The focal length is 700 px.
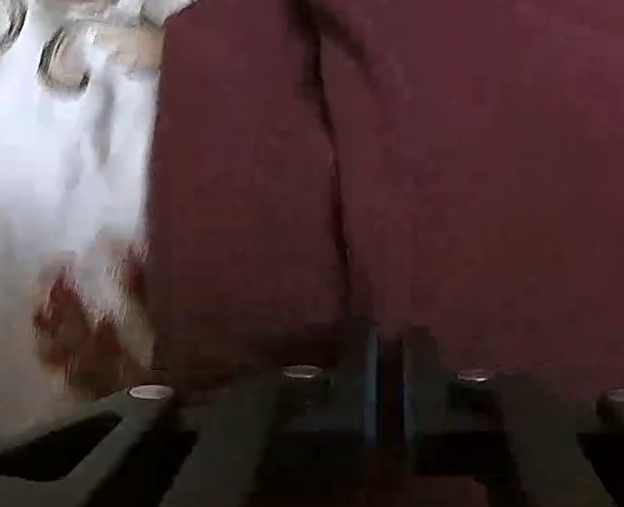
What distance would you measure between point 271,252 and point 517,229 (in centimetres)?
7.2

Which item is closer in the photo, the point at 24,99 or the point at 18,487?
the point at 18,487

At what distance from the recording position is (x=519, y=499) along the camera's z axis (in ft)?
0.24

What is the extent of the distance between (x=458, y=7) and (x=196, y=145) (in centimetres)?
11.0

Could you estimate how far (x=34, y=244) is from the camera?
7.53 inches

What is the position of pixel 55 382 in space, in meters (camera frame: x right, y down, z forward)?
(-0.066, 0.034, 0.172)

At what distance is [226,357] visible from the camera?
0.18 m

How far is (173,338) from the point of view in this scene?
18.4 centimetres

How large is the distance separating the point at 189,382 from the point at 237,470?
0.10 metres

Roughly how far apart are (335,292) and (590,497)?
12.3 centimetres

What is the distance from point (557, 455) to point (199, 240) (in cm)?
13.3

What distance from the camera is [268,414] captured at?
0.316ft

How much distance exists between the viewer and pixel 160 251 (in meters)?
0.20

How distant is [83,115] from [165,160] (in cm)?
3.7

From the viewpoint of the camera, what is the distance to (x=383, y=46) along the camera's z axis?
0.728 ft

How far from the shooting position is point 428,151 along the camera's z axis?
0.21 meters

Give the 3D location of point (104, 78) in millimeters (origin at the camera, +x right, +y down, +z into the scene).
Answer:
(-73, -59, 232)

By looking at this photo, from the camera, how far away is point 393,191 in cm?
20.0

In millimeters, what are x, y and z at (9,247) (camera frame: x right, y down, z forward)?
(-87, 0, 189)
